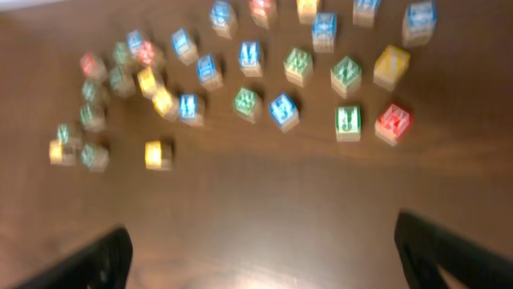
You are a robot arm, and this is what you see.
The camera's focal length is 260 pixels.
Estimate the physical length of the K-sided cube at (390, 67) from the picture. In millimeters, please.

50

What's the depth to the green block at (298, 61), in millimeters?

366

What's the actual width across the K-sided cube at (390, 67), in millimeters?

34

